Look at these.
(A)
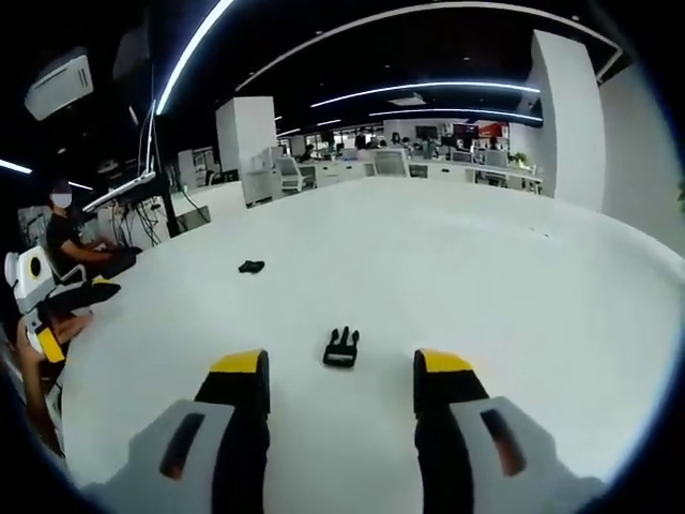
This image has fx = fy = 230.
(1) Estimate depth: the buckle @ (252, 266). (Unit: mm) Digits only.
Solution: 286
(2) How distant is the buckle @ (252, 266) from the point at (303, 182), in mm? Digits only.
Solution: 3415
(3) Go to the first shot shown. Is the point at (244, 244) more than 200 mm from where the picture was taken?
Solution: Yes
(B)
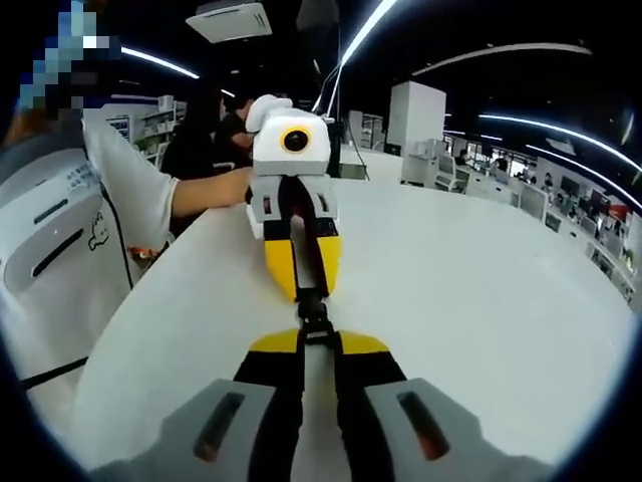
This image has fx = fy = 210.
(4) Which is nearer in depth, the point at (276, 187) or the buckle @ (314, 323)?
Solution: buckle @ (314, 323)
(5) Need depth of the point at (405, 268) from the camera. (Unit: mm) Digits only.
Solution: 248
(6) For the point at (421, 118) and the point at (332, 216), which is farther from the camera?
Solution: point at (421, 118)
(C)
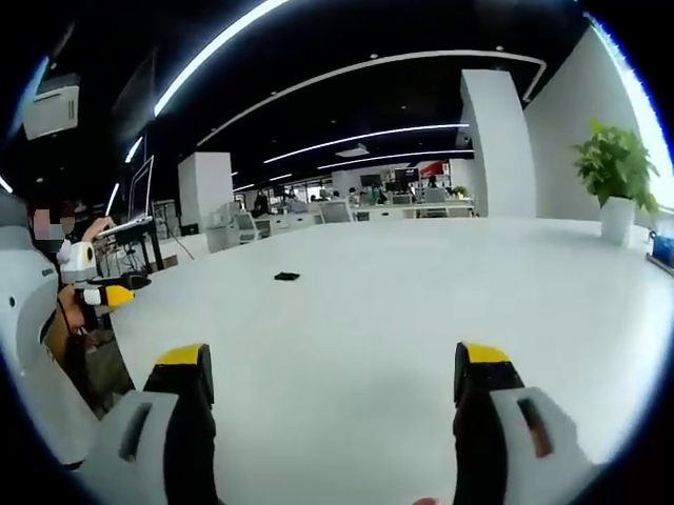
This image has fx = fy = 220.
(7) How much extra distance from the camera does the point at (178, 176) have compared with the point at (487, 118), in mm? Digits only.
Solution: 2436
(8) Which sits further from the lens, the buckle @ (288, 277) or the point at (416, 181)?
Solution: point at (416, 181)
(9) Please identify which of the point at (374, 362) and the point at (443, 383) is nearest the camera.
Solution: point at (443, 383)
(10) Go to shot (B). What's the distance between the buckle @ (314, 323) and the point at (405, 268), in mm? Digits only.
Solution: 155
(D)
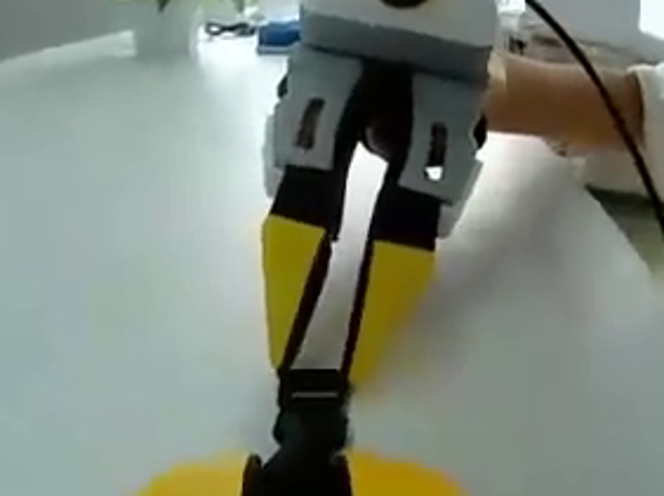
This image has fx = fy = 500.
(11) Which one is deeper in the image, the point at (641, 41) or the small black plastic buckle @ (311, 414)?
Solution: point at (641, 41)
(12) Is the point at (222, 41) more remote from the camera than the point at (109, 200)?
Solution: Yes
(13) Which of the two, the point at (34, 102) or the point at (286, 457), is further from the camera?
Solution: point at (34, 102)
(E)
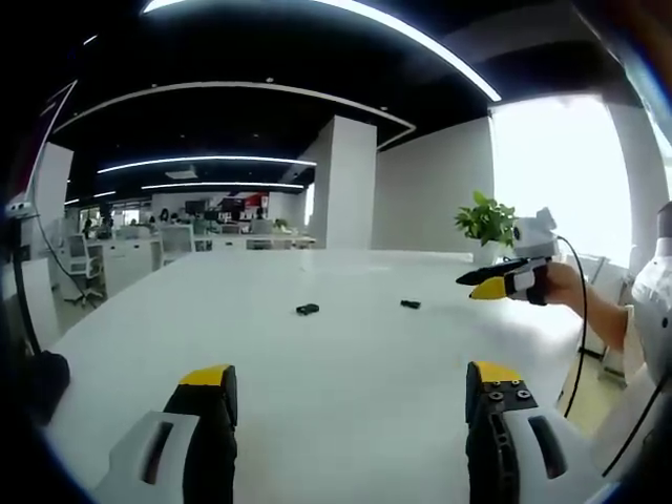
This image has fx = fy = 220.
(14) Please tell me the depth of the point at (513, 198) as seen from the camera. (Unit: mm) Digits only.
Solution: 1889
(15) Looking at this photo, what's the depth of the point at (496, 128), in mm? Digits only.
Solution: 1910
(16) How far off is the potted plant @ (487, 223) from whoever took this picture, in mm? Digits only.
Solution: 909
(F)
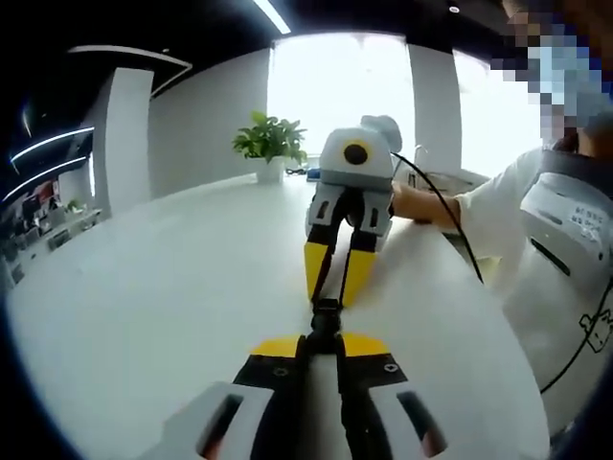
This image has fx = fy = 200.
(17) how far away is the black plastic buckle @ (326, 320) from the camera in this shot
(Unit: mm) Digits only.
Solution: 131
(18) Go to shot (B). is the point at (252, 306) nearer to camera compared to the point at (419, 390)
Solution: No
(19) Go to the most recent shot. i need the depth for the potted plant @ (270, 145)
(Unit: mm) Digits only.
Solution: 859
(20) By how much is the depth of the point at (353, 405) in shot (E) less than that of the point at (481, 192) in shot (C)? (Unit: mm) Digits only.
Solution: 2335
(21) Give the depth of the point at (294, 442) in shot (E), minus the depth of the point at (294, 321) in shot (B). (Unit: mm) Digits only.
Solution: -65
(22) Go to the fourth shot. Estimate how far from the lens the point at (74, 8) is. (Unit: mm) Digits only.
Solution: 2115
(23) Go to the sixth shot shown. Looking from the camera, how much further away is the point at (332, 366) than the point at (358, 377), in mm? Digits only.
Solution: 46
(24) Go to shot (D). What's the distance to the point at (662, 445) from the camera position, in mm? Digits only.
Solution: 133
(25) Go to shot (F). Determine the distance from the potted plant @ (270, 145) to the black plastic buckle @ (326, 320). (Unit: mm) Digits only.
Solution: 909
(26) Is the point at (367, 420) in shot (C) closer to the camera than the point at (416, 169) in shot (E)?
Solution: Yes
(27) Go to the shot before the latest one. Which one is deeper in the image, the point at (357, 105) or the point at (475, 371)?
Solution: point at (357, 105)
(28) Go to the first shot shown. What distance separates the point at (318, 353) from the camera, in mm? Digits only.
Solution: 159
